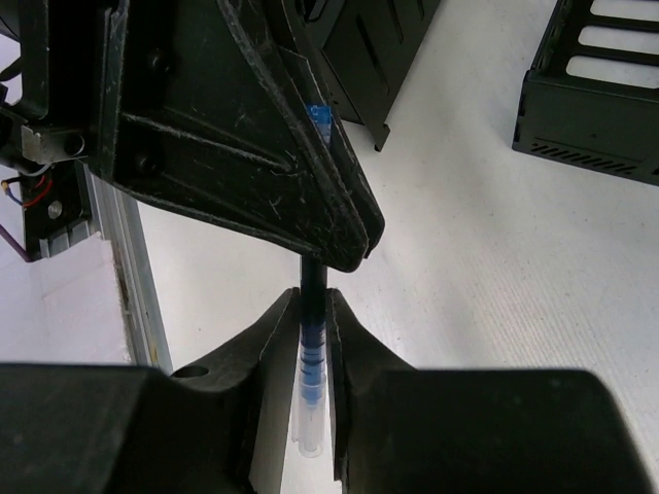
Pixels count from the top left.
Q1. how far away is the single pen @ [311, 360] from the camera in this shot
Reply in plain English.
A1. 16.0 centimetres.

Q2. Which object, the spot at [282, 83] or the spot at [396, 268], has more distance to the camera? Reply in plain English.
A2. The spot at [396, 268], by depth.

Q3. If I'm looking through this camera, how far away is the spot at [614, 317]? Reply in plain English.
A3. It's 24.9 centimetres away.

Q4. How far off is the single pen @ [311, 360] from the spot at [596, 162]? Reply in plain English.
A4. roughly 22.7 centimetres

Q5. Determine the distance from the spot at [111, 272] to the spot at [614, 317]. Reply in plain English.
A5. Estimated: 42.1 centimetres.

